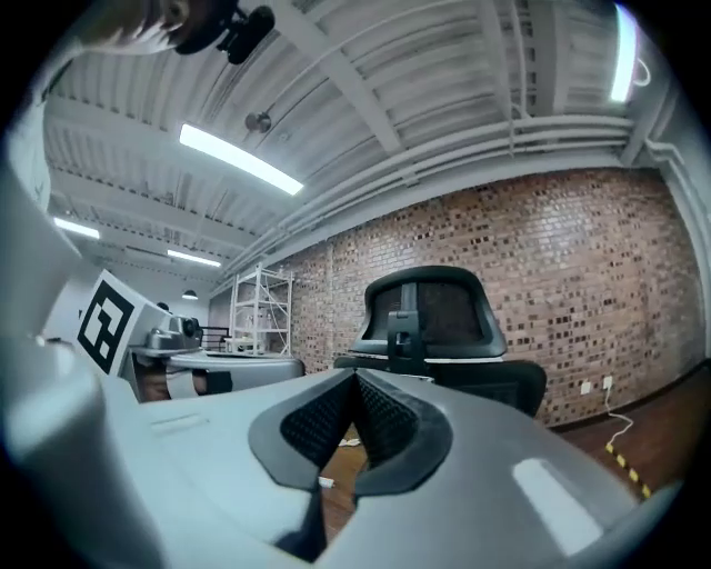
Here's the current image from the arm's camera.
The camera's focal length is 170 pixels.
The depth of the spot at (411, 196) is 172 cm.
The scene depth at the spot at (497, 238) is 119 cm.
Looking at the spot at (337, 293) and the spot at (428, 262), the one further back is the spot at (337, 293).
